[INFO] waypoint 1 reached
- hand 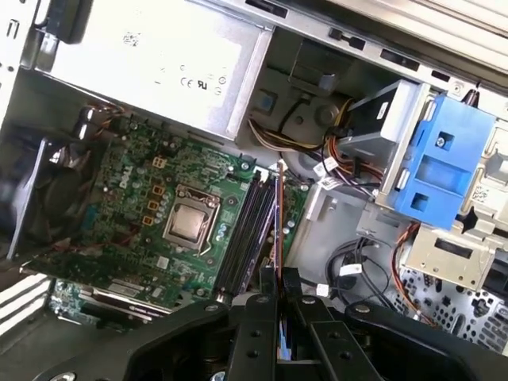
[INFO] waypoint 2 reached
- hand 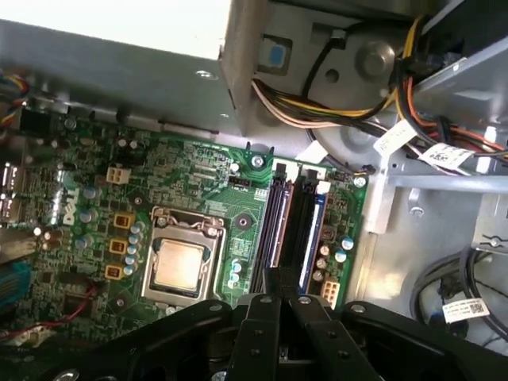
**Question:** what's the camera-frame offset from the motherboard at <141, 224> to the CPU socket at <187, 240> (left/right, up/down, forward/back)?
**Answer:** Right 1.3 in, then down 0.4 in, then back 0.1 in

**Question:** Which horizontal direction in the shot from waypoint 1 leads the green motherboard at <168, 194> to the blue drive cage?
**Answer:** Right

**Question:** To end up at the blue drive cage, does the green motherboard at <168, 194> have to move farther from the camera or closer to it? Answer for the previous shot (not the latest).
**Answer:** Closer

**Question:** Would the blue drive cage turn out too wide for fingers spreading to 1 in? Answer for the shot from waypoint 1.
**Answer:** Yes

